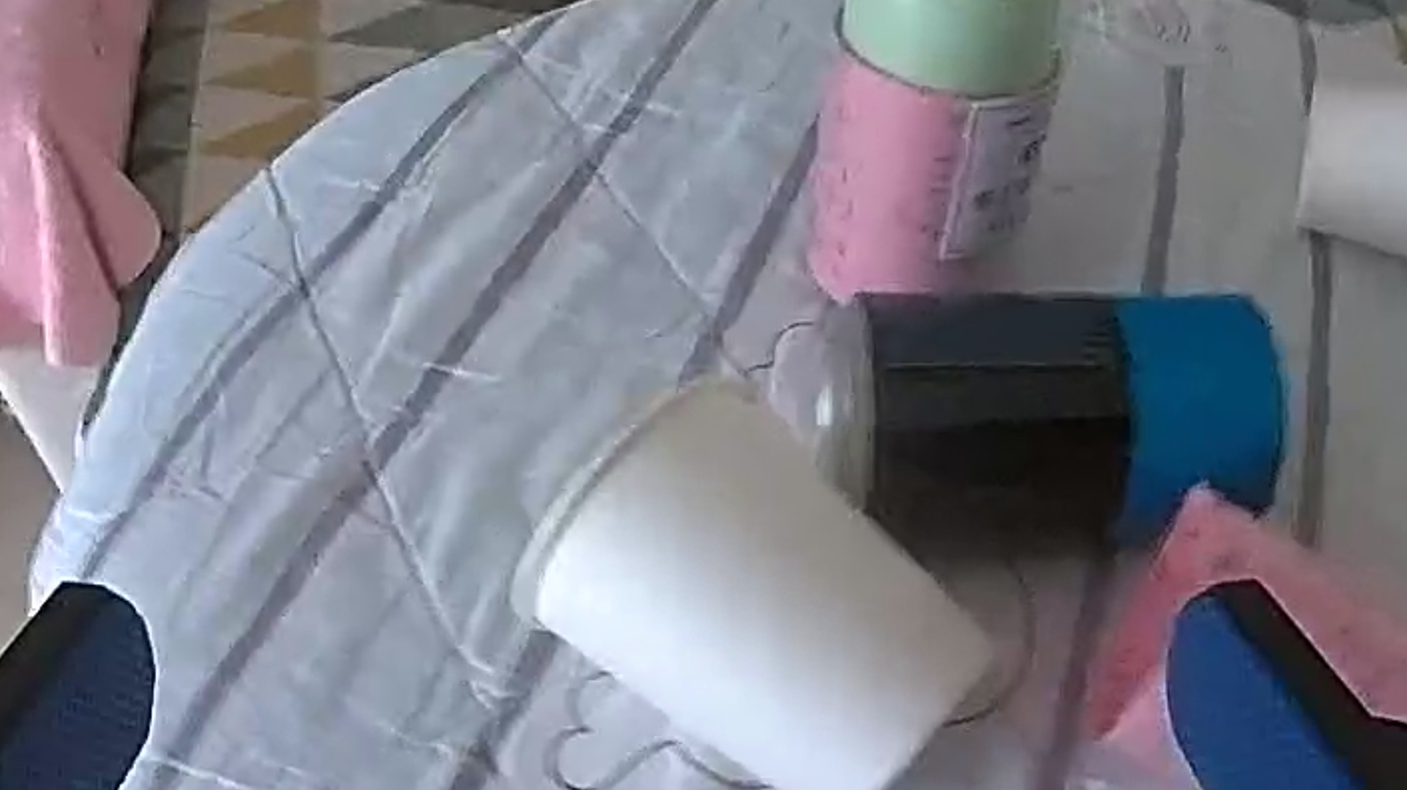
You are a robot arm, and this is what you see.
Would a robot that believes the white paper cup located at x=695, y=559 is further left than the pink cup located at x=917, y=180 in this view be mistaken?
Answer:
No.
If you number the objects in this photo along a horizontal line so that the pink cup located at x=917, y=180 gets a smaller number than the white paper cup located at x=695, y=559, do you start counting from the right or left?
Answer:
Right.
